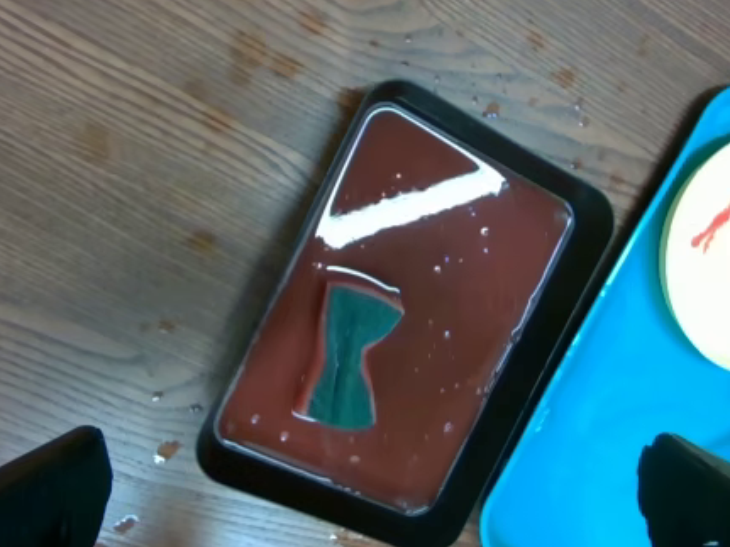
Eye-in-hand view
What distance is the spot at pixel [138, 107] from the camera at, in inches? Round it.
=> 13 in
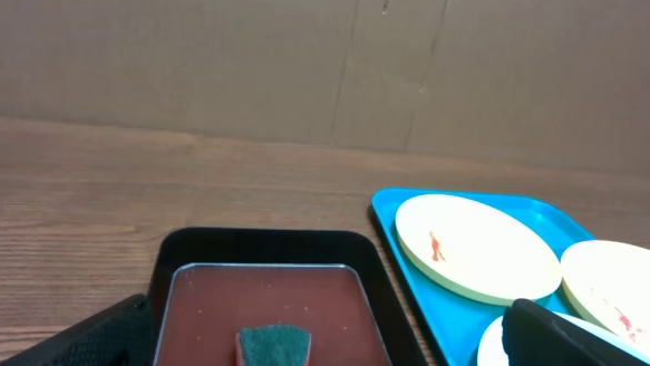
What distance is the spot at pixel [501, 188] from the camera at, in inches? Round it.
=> 24 in
